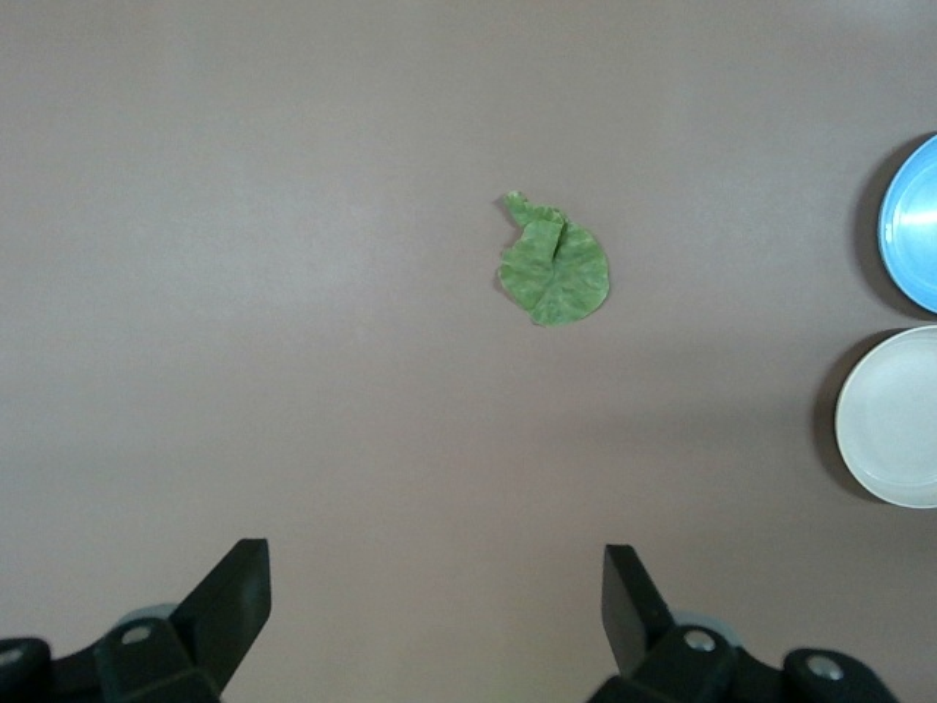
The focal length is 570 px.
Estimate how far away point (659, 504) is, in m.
0.64
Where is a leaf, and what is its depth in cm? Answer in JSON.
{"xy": [554, 271], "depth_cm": 60.3}
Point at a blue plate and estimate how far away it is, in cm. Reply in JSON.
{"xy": [909, 205], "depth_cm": 58.7}
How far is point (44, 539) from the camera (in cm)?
65.7
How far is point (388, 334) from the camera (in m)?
0.62
